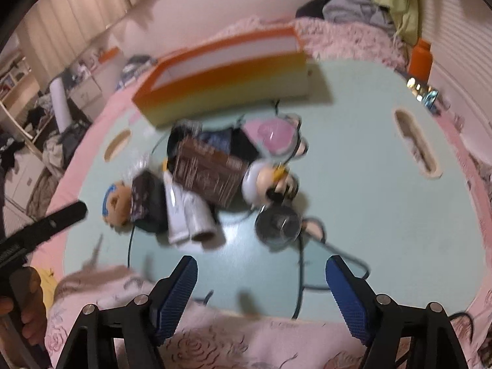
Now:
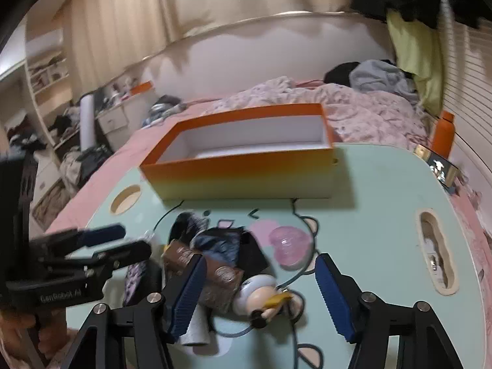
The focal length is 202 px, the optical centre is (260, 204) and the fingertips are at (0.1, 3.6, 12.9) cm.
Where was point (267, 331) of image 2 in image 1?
[269, 211]
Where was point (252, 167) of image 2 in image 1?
[237, 74]
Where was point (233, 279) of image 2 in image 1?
[241, 166]
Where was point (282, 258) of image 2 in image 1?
[271, 147]
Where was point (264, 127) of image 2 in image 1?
[242, 51]
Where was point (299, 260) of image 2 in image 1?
[287, 147]
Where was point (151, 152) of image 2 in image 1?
[141, 87]
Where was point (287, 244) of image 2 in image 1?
[274, 135]
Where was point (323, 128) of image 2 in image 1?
[296, 44]
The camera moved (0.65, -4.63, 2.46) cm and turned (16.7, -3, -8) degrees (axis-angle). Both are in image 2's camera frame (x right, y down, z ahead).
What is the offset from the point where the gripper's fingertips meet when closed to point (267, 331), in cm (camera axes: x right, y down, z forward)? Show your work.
Same point in image 1: (269, 211)
Lens distortion: too large to triangulate
Depth by eye ≈ 13.9 cm
Right of the camera ≈ 0.5 cm
Down from the camera ≈ 10.2 cm
From the fingertips = (right, down, depth) − fingertips = (0.5, 10.2, 13.9) − (0.1, 3.6, 12.9) = (0.4, 6.6, 1.0) cm
Would the fingertips close on that exact spot? no
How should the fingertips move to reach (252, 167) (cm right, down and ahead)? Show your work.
Same point in image 1: (237, 74)
Lens distortion: too large to triangulate
Depth by eye ≈ 20.2 cm
Right of the camera = (x − centre x) × depth / focal length = (252 − 260) × 20.2 / 202 = -0.8 cm
Down from the camera = (y − centre y) × depth / focal length = (167 − 204) × 20.2 / 202 = -3.7 cm
From the fingertips = (right, down, depth) − fingertips = (-0.8, -3.7, 20.2) − (0.1, 3.6, 12.9) = (-0.9, -7.3, 7.3) cm
Would the fingertips close on that exact spot? no
